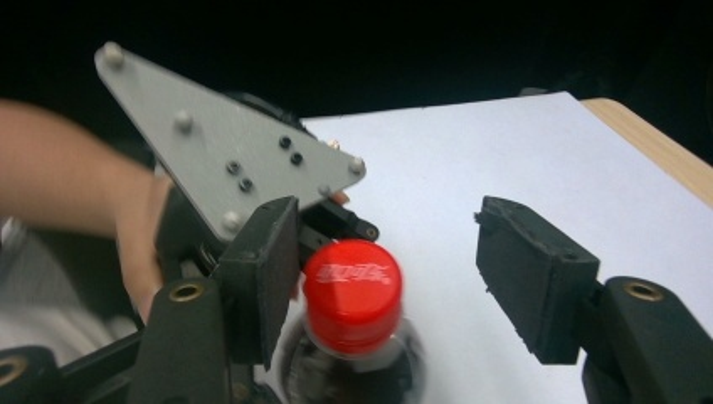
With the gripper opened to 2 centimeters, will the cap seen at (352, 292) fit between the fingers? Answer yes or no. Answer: no
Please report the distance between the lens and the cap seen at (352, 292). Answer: 11.7 centimeters
